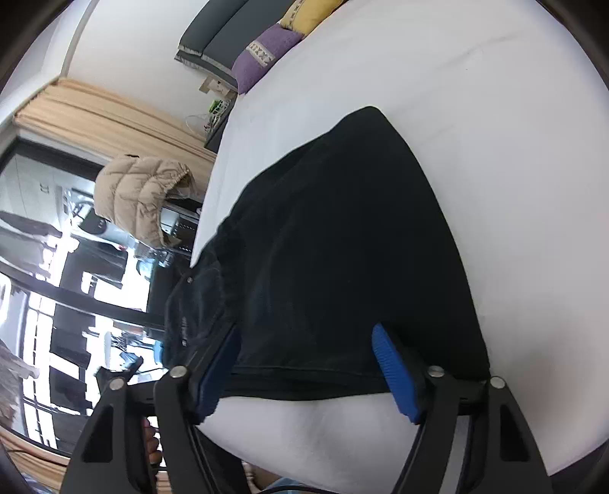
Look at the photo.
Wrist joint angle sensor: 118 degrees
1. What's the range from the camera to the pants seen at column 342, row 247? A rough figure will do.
roughly 16 centimetres
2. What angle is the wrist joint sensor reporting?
118 degrees
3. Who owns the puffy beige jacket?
The photo can't show who owns the jacket.
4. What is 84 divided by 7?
12
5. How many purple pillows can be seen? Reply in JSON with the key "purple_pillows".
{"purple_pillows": 1}
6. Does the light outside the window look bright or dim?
Bright, almost washed out
